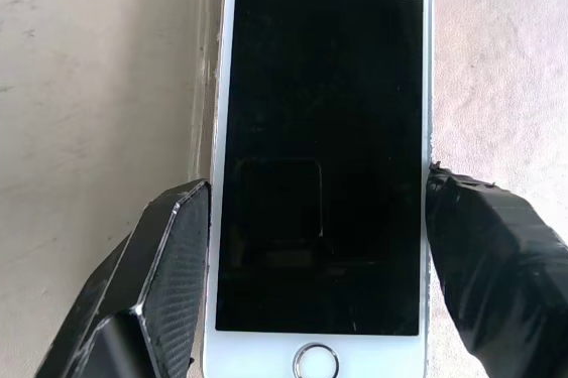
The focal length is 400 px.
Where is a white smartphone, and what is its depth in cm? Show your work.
Position in the image: (317, 283)
Edges: (213, 162), (427, 169)
Apparent size = sqrt((427 - 213)^2 + (169 - 162)^2) = 214 px
Real size: about 5.2 cm
Distance from the camera = focal length * real size / apparent size = 400 * 5.2 / 214 = 9.7 cm
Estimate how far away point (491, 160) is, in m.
0.12
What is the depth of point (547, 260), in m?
0.06
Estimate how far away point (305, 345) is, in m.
0.09
